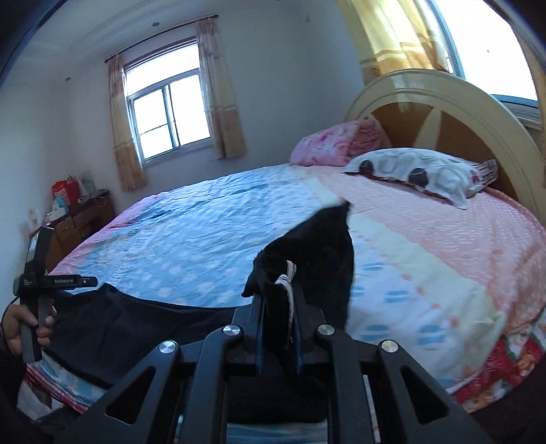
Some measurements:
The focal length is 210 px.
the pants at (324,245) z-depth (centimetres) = 14
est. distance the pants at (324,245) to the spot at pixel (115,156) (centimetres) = 288
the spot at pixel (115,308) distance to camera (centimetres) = 31
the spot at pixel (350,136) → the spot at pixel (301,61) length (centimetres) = 177
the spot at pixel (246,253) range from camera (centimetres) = 45
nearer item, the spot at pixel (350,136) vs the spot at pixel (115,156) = spot at pixel (350,136)
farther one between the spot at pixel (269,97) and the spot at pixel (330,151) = spot at pixel (269,97)
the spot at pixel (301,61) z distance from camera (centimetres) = 188
